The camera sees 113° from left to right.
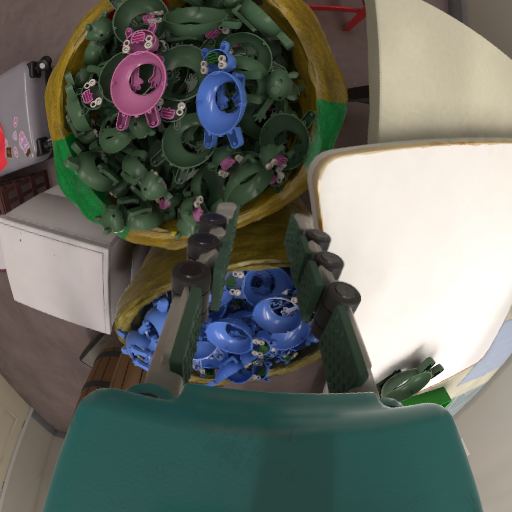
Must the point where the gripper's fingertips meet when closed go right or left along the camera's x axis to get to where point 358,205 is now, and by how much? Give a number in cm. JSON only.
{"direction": "right", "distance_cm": 7.5}

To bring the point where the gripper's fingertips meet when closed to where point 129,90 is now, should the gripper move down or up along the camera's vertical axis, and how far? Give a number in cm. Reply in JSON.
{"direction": "up", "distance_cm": 20.5}

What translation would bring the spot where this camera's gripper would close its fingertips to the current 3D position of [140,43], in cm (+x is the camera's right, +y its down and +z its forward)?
(-14.3, -24.6, 6.9)

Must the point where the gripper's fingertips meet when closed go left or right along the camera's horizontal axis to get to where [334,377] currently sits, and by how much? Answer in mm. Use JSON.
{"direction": "right", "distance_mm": 23}

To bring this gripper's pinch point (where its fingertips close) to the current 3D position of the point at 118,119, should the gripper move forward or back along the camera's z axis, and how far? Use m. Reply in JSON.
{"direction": "forward", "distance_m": 0.116}

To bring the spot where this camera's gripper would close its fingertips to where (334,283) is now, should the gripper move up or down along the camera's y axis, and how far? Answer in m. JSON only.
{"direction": "down", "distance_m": 0.021}

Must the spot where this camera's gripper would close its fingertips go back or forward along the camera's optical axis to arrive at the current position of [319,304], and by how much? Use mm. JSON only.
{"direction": "back", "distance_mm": 36}

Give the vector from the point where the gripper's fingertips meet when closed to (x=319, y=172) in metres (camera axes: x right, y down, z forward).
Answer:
(0.041, -0.049, 0.024)

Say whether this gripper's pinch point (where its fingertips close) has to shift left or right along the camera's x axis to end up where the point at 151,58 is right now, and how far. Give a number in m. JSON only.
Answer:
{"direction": "left", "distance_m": 0.133}

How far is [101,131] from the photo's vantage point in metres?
0.32

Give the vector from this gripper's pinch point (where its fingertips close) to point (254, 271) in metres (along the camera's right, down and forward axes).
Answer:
(-0.007, 0.037, 0.297)

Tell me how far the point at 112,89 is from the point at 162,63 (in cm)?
7.5

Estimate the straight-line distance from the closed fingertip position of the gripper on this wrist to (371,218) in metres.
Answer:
0.10

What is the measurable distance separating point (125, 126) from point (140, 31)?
0.13 meters

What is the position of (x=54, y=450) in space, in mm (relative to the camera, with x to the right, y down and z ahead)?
(-2438, 2353, 1837)

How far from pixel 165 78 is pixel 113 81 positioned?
7.6 cm

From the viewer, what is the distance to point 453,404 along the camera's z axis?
575 millimetres

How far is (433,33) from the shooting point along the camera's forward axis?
13.4 centimetres

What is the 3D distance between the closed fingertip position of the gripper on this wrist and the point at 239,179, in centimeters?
20.0

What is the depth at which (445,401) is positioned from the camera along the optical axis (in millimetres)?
425
